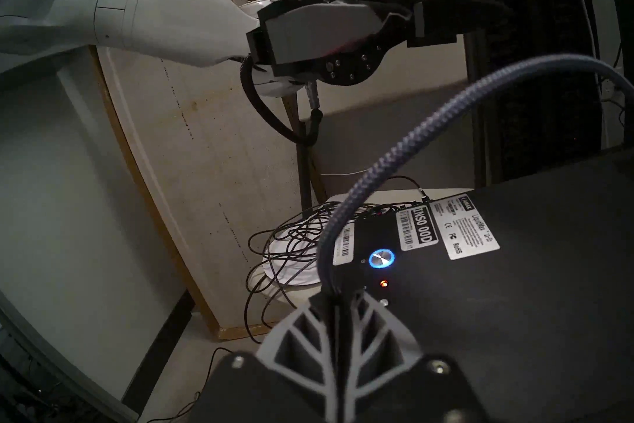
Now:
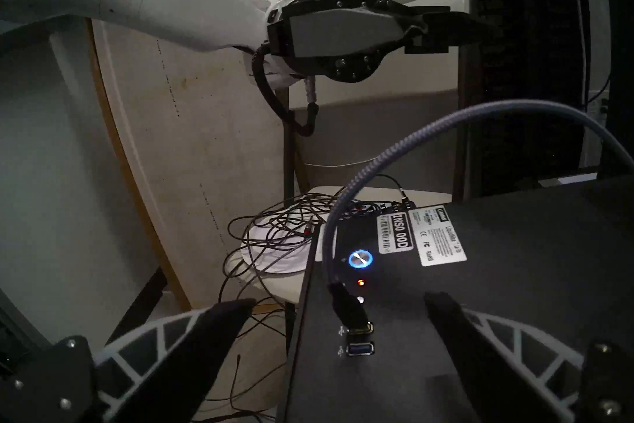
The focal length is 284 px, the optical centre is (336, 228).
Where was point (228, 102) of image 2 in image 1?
[238, 120]
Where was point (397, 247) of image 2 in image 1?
[421, 242]
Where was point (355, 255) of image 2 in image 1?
[375, 255]
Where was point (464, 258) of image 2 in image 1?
[496, 246]
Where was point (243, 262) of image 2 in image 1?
[265, 277]
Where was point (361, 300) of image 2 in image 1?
[385, 303]
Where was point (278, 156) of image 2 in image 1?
[293, 169]
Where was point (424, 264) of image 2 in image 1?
[452, 257]
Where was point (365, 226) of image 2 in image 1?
[384, 224]
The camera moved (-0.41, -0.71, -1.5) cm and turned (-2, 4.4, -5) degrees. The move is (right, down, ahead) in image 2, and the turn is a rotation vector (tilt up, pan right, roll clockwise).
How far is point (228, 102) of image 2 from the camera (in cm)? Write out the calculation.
In image 1: (238, 120)
Lens distortion: small
Corrected for the turn = (238, 120) rotated by (2, -4.4, 5) degrees = (222, 96)
Shift in x = 222 − 228 = -6 px, too small to triangulate
Depth ≈ 82.5 cm
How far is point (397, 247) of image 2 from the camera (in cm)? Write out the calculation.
In image 1: (421, 242)
Lens distortion: small
Corrected for the turn = (421, 242) rotated by (2, -4.4, 5) degrees = (397, 238)
Shift in y = 238 − 247 = -9 px, too small to triangulate
Depth ≈ 21.2 cm
